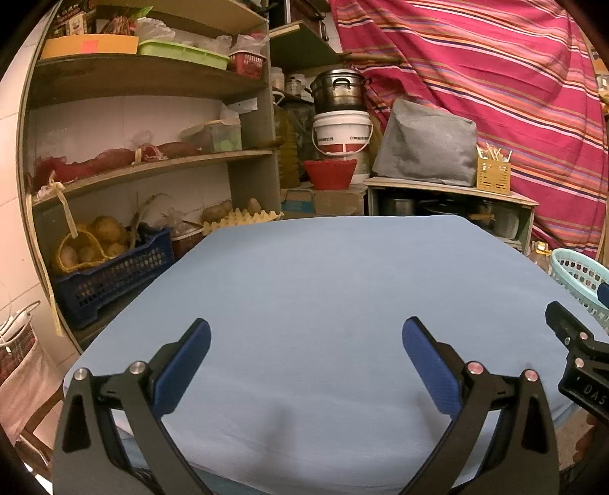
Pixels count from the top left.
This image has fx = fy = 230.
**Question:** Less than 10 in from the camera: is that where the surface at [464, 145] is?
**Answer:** nope

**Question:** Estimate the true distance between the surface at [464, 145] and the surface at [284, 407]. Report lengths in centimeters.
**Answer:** About 103.1 cm apart.

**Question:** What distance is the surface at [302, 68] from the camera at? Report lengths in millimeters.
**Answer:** Somewhere near 1114 mm.

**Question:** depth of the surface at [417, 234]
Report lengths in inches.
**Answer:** Its depth is about 18.5 in.

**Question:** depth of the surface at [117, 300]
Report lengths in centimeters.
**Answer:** 41.8 cm, roughly.

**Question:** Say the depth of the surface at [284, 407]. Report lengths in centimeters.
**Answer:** Maybe 15.3 cm.

